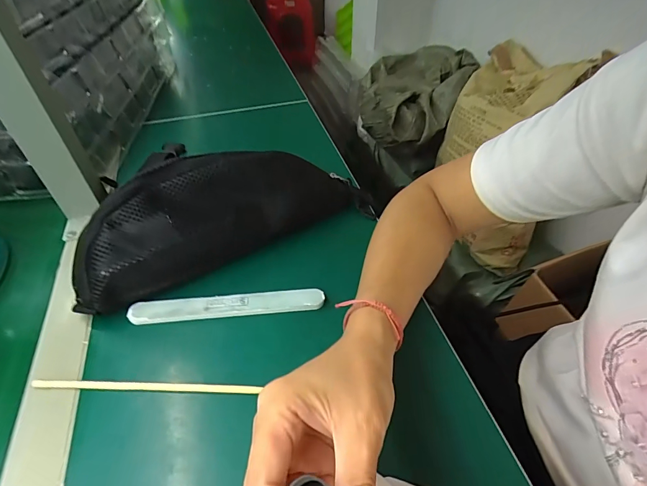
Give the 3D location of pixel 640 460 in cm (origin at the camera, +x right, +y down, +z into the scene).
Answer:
(22.5, 15.5, 26.0)

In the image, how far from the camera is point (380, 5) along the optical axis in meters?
1.054

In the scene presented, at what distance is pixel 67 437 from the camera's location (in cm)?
26.5

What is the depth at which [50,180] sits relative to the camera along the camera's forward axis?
0.383m

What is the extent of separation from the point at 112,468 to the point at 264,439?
157mm

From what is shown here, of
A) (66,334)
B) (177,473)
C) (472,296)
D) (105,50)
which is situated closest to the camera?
(177,473)

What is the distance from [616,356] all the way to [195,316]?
33.5 centimetres

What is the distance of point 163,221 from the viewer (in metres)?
0.334

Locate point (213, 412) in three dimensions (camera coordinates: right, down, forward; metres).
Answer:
(-0.083, 0.128, 0.276)

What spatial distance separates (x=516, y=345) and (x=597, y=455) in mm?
250

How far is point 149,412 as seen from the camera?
278 millimetres

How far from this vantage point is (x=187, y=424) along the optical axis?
0.890 ft

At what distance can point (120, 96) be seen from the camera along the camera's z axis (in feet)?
1.771

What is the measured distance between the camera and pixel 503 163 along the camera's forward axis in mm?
292

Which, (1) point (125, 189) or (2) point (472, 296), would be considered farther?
(2) point (472, 296)

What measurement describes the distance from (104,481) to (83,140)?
1.273 ft

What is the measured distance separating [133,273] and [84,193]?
0.487ft

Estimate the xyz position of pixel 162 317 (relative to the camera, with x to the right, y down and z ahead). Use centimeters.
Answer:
(-14.3, 6.6, 32.6)

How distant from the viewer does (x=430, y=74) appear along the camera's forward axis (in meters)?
1.298

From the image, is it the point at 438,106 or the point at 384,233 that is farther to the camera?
the point at 438,106

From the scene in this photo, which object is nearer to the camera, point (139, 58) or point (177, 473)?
point (177, 473)

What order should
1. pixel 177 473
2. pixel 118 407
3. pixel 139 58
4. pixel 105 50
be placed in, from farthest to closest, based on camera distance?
pixel 139 58 → pixel 105 50 → pixel 118 407 → pixel 177 473

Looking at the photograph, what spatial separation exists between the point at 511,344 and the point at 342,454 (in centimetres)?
50.3
